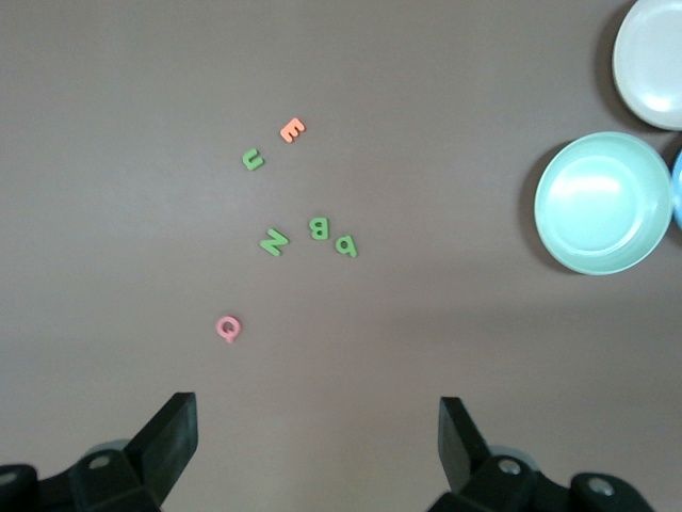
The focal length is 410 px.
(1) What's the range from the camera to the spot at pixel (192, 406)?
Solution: Approximately 5.8 inches.
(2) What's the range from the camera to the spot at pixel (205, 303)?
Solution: Approximately 23.9 inches.
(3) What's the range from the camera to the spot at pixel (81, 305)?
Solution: Approximately 23.7 inches.
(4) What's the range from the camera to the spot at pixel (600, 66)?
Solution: Approximately 23.0 inches.
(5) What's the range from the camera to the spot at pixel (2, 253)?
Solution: Approximately 23.3 inches.
